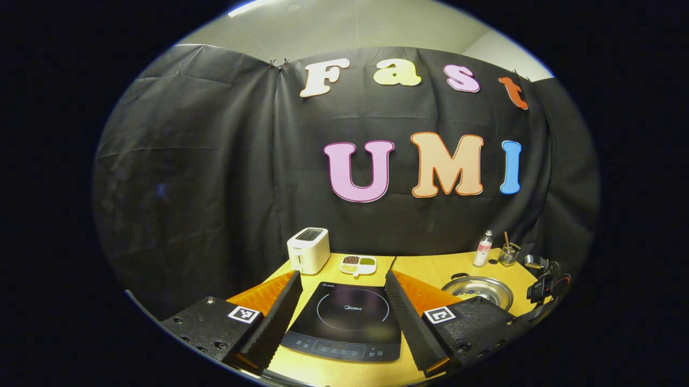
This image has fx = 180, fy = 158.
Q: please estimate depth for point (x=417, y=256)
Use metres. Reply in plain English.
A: It's 0.733 m away.
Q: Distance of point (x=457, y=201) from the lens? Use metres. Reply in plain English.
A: 0.644 m from the camera.
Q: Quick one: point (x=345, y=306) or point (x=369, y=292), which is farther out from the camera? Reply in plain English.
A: Point (x=369, y=292) is more distant.
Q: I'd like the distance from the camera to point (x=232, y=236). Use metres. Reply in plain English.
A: 0.625 m or so.
